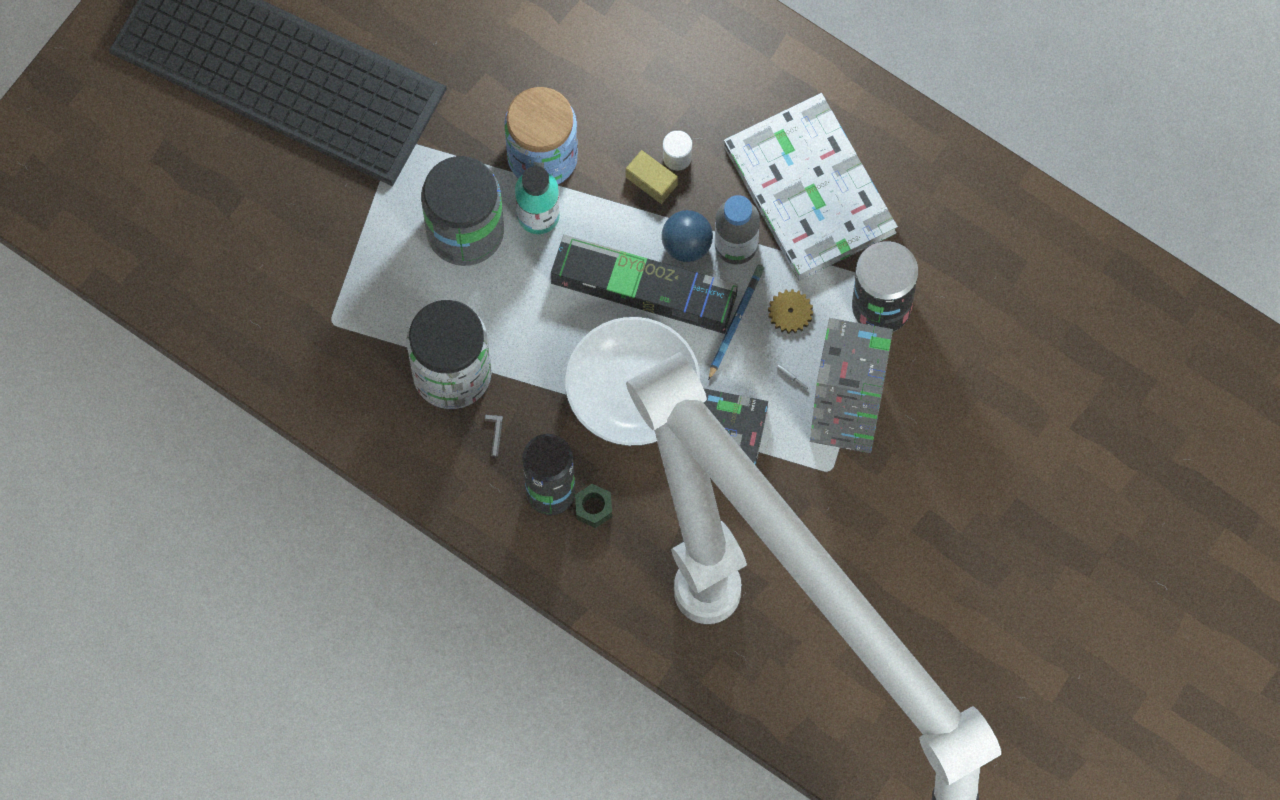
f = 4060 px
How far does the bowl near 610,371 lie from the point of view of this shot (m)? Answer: 4.43 meters
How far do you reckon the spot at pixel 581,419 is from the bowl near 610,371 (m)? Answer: 0.07 meters
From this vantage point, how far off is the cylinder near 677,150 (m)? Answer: 4.47 meters
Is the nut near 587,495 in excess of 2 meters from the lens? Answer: yes
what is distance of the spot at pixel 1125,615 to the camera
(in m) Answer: 4.35 meters
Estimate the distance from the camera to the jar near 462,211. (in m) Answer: 4.36 meters
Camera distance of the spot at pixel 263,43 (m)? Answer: 4.54 meters
